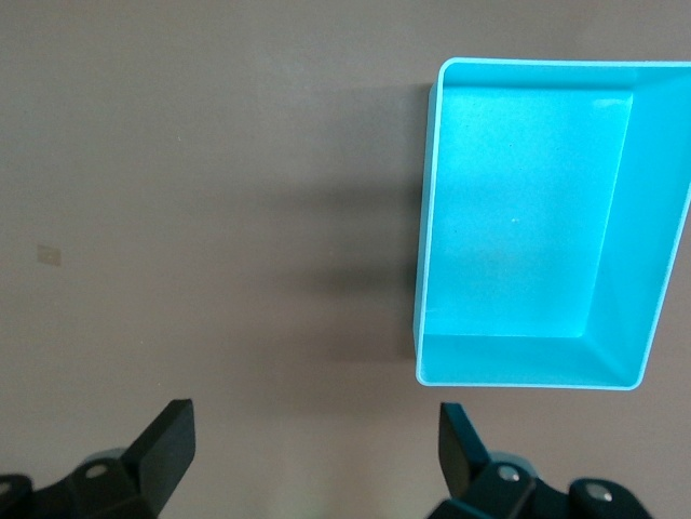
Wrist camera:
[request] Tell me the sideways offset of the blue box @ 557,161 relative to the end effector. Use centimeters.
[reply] 25.2 cm to the right.
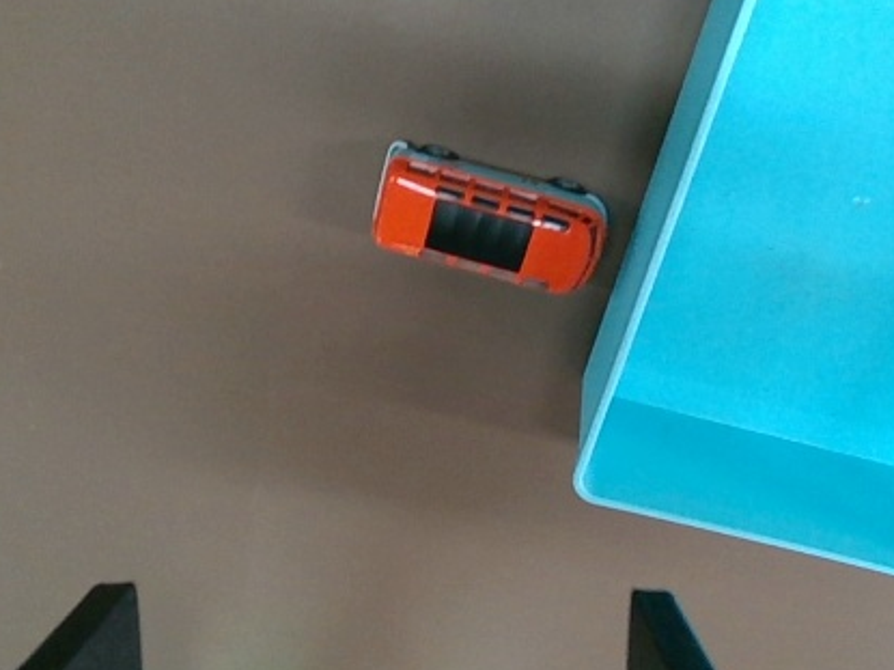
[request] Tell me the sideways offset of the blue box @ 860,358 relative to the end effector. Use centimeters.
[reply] 25.4 cm to the right.
